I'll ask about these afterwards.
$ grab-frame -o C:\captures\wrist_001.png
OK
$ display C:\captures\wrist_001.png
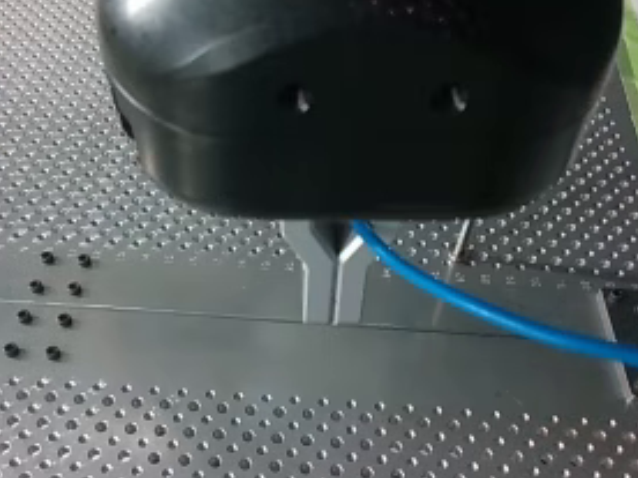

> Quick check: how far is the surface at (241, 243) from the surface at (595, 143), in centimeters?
Approx. 37cm
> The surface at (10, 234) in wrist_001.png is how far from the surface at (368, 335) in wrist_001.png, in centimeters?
Approx. 31cm
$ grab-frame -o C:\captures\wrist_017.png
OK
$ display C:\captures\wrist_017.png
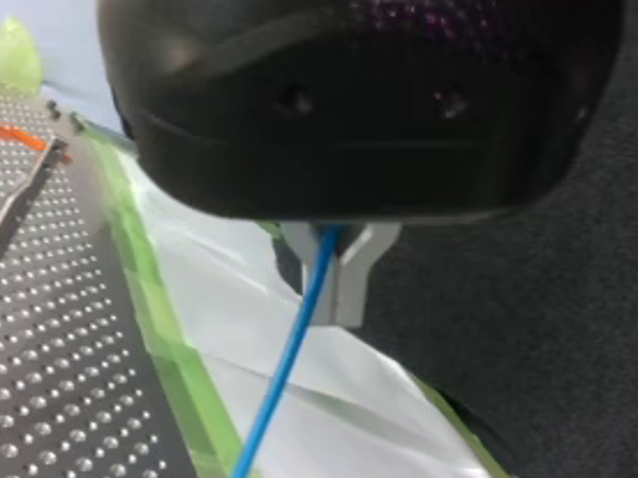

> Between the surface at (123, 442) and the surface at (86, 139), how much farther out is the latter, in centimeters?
Approx. 42cm
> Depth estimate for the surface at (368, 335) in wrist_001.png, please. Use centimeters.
Approx. 53cm
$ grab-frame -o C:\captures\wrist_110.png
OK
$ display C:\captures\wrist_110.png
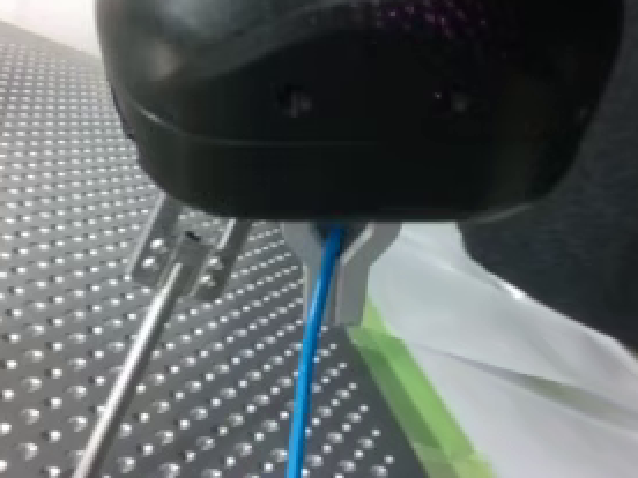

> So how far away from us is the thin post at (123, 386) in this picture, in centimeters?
Approx. 24cm
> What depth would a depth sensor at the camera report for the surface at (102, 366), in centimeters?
Approx. 34cm
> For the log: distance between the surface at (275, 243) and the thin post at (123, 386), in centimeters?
Approx. 34cm
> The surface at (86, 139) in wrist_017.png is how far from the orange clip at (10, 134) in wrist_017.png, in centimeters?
Approx. 62cm
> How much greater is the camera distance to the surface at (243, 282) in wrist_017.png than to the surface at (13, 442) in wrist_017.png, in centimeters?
Approx. 44cm
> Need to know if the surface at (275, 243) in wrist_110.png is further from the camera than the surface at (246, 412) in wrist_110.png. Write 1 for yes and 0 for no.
1
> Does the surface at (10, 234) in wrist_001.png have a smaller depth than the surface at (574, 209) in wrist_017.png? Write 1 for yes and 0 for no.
1
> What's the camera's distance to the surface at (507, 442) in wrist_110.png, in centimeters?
Approx. 46cm
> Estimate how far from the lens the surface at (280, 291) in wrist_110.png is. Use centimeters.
Approx. 50cm
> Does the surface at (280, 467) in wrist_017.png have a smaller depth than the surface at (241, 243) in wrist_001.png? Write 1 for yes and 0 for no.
1
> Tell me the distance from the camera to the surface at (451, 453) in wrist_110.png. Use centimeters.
Approx. 42cm
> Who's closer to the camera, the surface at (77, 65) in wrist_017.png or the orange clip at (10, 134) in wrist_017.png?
The orange clip at (10, 134) in wrist_017.png
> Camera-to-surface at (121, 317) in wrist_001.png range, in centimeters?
Approx. 53cm
